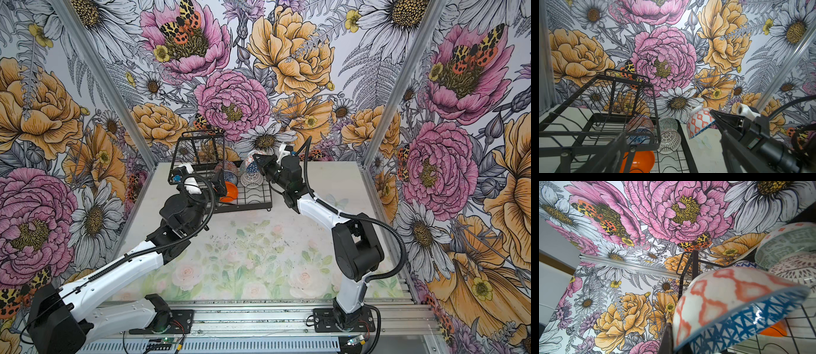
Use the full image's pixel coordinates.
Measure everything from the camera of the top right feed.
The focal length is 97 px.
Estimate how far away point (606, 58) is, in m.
0.448
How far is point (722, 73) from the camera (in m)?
0.570
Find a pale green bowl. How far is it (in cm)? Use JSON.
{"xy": [668, 122], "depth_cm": 47.8}
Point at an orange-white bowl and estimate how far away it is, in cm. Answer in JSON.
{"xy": [699, 124], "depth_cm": 23.9}
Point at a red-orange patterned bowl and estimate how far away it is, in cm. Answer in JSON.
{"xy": [639, 123], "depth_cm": 39.2}
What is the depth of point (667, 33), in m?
0.449
